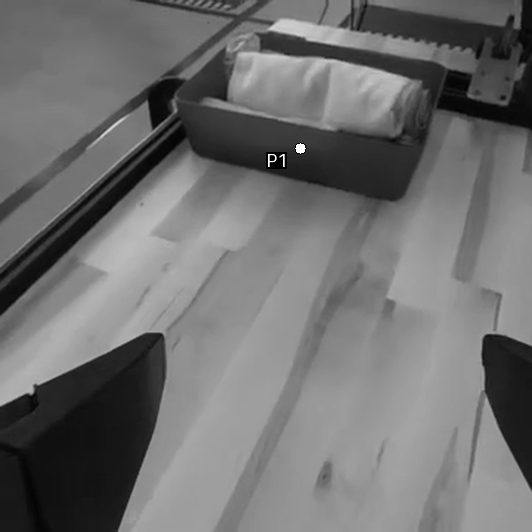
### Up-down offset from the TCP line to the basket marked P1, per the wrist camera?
Up by 0.9 cm.

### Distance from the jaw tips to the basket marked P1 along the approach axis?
37.5 cm.

